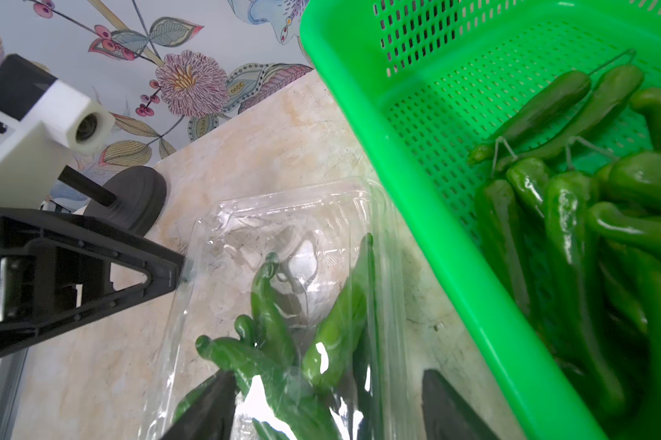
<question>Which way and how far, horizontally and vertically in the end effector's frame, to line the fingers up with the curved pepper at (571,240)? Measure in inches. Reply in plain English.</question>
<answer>The gripper should go 4.8 inches right and 1.0 inches up.</answer>
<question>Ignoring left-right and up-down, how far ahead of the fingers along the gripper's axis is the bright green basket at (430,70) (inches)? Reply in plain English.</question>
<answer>Around 9.3 inches to go.</answer>
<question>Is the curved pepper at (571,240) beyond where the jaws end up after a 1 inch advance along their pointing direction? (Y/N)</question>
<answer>Y</answer>
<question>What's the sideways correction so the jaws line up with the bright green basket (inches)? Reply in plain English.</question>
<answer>Close to 3.8 inches right.</answer>
